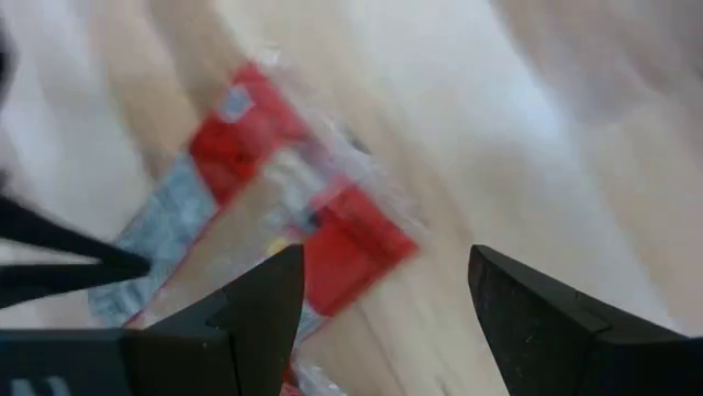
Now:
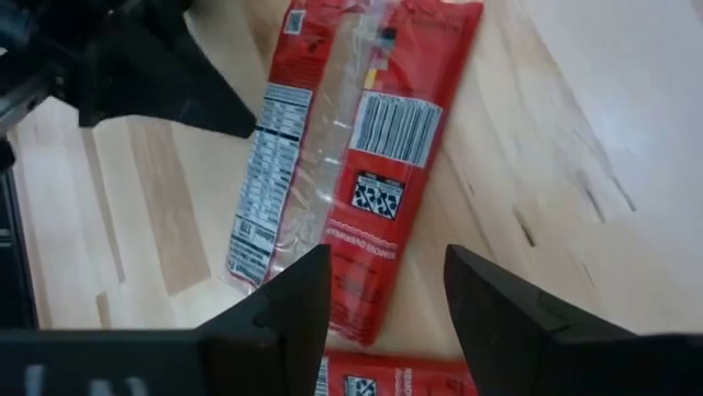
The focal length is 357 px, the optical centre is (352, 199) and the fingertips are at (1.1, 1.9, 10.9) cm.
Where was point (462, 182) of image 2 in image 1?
[382, 343]
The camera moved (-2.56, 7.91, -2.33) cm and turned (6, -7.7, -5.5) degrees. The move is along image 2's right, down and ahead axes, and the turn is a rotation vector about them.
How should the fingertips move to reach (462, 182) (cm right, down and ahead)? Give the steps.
Match in image 1: (382, 343)
Lens distortion: small
Corrected for the turn = (382, 343) rotated by (-6, 7.7, 5.5) degrees = (417, 397)
Parallax in y = 397 − 182 = 215 px
Pixels from centre = 397 − 199 = 198 px
Depth = (focal length × move down − pixels from centre × move ahead) / parallax = (357 × 7.91 − 198 × (-2.33)) / 215 = (2823.87 − (-461.34)) / 215 = 3285.21 / 215 = 15.3 cm
Right of the camera = (x − centre x) × depth / focal length = (462 − 352) × 15.3 / 357 = 4.7 cm
Down from the camera = (y − centre y) × depth / focal length = (182 − 199) × 15.3 / 357 = -0.7 cm
From the fingertips = (right, down, depth) − fingertips = (4.7, -0.7, 15.3) − (1.1, 1.9, 10.9) = (3.6, -2.6, 4.4) cm
Between the fingers? no
